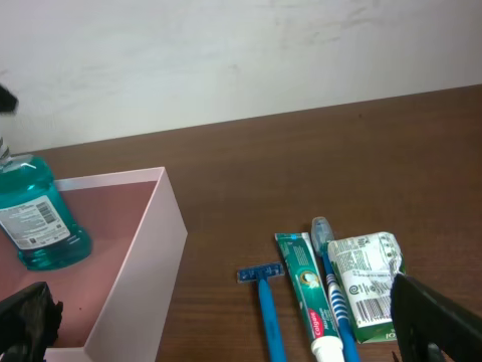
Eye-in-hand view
Which half of the photo would a careless crop have to discard to lose the teal bottle at [9, 187], left or right? -> left
If the teal bottle at [9, 187] were mistakenly moved to exactly where the toothpaste tube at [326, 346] is, would it shift to the right or left? -> right
Is it true that the toothpaste tube is anywhere but the right half of the image? -> no
In top-left-origin pixel coordinates, would checking whether the y of the toothpaste tube exceeds the y of the teal bottle at [9, 187] return true? -> yes
